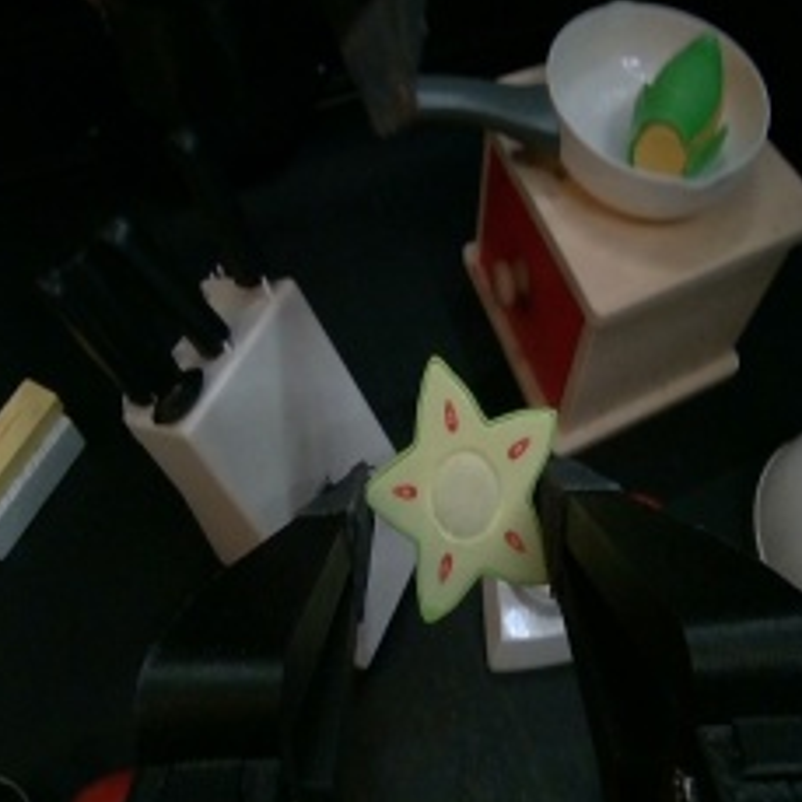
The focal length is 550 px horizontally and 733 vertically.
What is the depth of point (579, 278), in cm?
32.1
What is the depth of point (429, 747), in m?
0.28
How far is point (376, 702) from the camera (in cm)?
29.0
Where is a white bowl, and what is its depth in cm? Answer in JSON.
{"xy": [600, 64], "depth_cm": 39.1}
